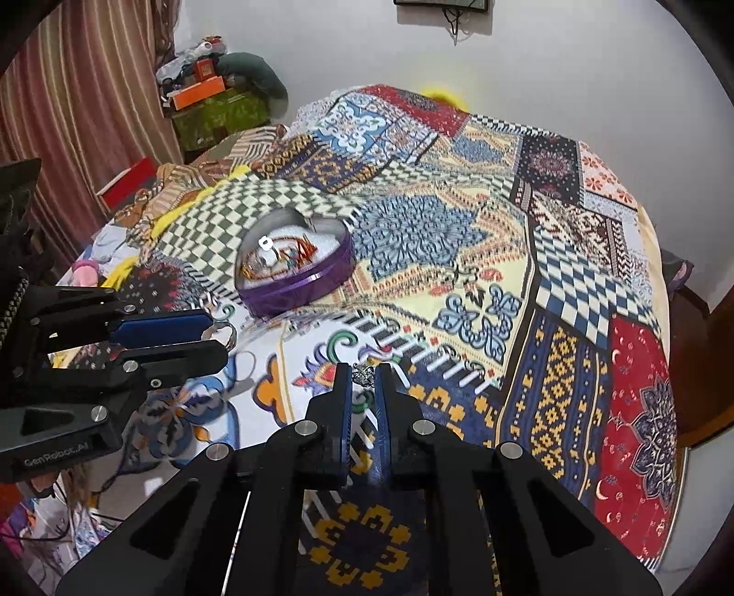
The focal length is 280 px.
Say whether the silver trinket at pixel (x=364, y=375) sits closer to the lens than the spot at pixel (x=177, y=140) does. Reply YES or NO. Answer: YES
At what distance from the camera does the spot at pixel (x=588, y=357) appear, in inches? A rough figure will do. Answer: 6 inches
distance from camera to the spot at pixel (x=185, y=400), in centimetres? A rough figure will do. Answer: 14 centimetres
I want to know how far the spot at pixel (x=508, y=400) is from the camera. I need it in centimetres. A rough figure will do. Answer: 14 centimetres
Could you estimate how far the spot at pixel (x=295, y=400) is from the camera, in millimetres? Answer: 141 millimetres
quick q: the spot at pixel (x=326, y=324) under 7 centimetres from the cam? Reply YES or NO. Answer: NO
